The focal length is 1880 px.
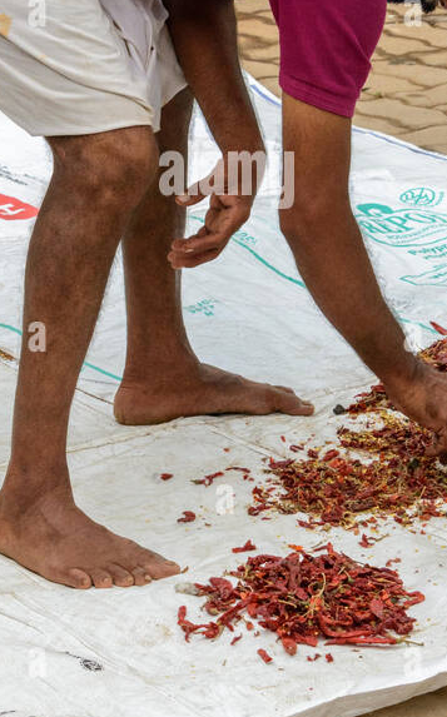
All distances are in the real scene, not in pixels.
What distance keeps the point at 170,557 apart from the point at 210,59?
875 mm

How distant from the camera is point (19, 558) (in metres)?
3.08

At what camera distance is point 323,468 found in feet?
11.1

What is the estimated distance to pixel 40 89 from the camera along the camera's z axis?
2911 millimetres

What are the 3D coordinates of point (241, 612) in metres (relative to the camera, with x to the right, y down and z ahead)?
(0.03, 0.39, 2.94)

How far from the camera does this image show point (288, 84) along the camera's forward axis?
2.74 metres

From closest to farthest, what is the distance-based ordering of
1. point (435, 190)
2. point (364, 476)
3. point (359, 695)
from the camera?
point (359, 695)
point (364, 476)
point (435, 190)

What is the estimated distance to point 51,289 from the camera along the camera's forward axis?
299cm

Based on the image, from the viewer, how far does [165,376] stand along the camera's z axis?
356 centimetres

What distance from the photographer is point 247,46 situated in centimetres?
593

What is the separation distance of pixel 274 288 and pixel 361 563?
119 centimetres

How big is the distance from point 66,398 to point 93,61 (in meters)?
0.55

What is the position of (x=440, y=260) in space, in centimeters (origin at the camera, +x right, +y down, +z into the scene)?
(49, -22, 426)

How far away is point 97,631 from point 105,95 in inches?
32.6

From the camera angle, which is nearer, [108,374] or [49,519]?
[49,519]

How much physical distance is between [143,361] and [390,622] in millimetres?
863

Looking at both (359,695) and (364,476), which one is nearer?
(359,695)

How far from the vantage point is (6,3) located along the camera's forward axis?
2890 millimetres

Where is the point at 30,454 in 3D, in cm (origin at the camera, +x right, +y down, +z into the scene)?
(-31, 16, 306)

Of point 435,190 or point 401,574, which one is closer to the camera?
point 401,574

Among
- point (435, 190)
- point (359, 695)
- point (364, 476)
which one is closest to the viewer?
point (359, 695)

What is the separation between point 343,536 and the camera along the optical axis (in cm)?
318

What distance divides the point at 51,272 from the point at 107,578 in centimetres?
49
